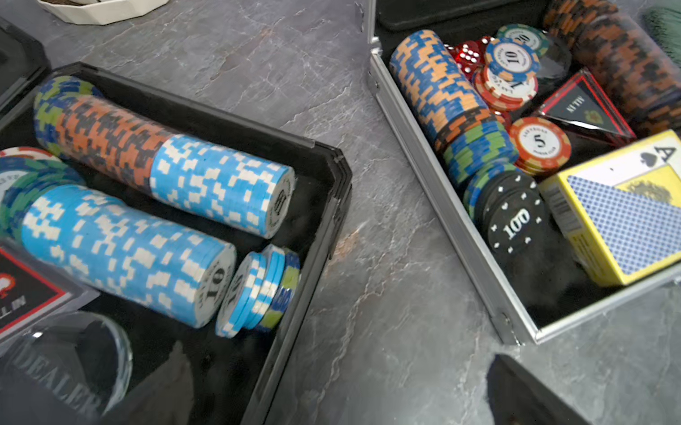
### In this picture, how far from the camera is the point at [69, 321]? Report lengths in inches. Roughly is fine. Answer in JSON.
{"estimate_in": 6}

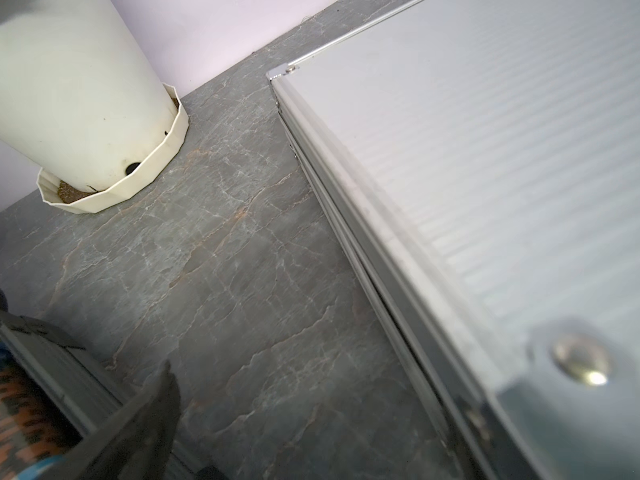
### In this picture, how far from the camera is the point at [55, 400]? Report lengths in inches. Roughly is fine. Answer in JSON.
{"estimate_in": 4}

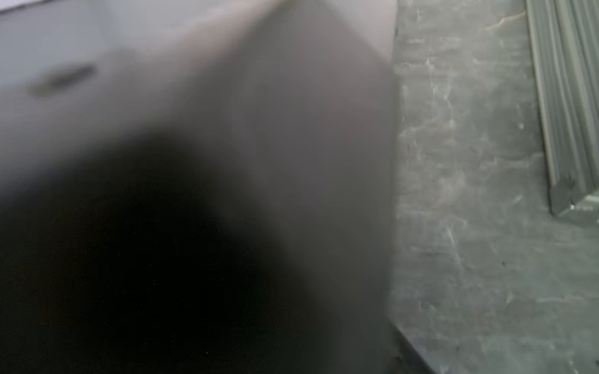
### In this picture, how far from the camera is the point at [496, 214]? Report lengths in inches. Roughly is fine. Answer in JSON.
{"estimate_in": 6}

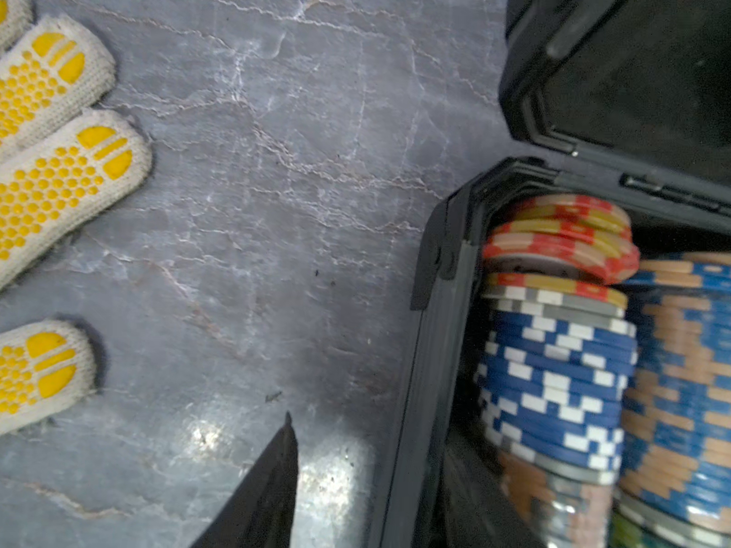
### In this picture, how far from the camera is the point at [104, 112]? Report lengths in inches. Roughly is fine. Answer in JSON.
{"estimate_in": 4}

